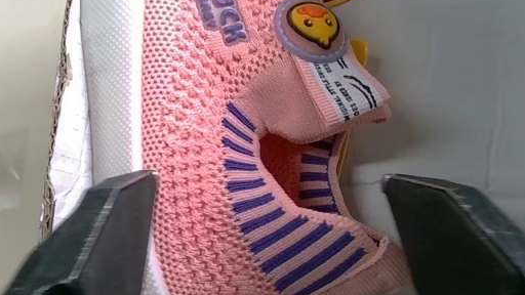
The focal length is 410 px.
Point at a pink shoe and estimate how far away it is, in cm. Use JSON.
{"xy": [250, 75], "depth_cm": 11.8}
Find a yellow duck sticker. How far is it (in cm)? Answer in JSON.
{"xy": [312, 19], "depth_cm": 11.7}
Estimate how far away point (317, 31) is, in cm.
11.6
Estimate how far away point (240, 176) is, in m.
0.109
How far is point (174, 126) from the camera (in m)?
0.108
